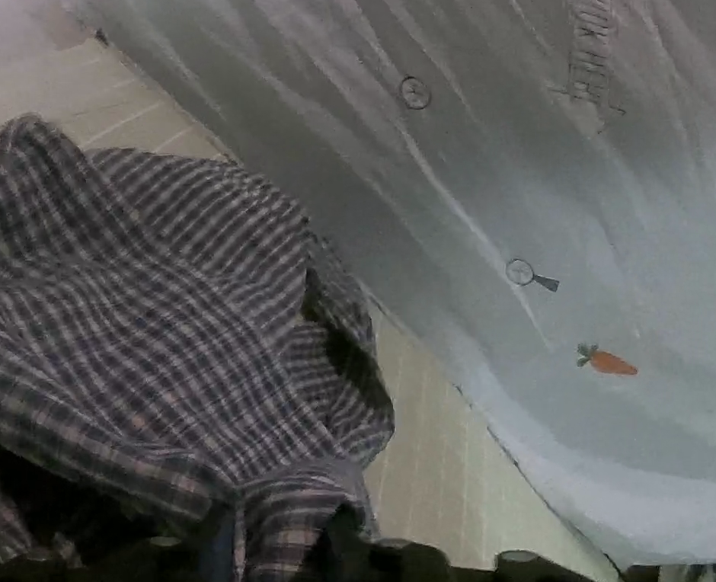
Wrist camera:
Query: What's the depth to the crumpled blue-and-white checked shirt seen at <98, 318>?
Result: It's 0.243 meters away.
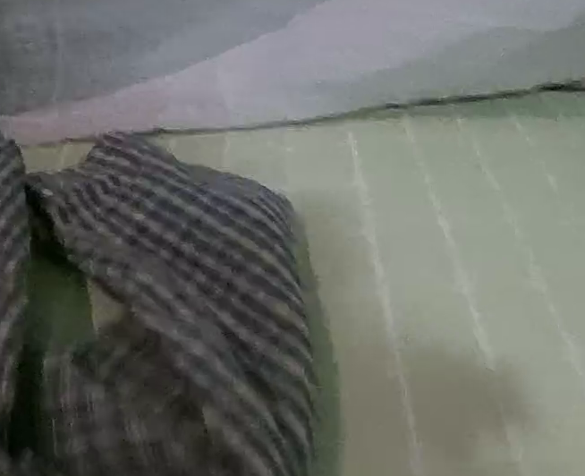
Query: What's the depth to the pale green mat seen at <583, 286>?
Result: It's 0.305 meters away.
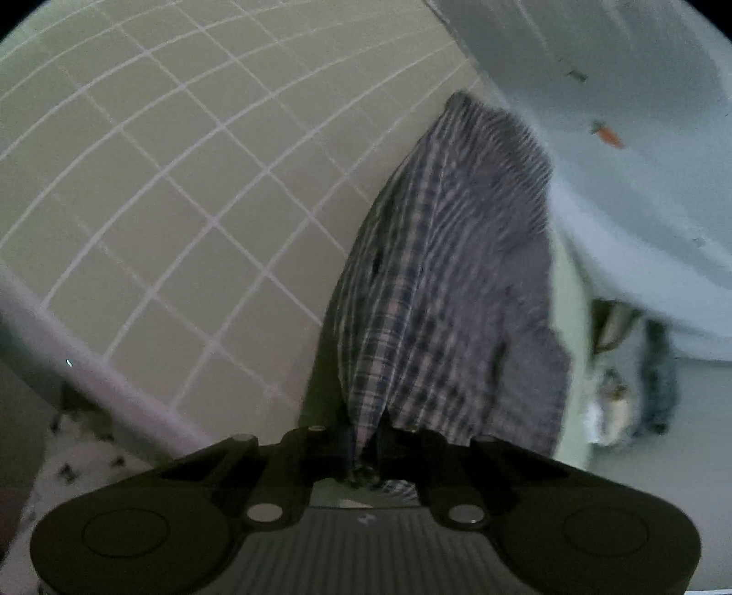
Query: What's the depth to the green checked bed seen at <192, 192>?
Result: It's 0.145 meters away.
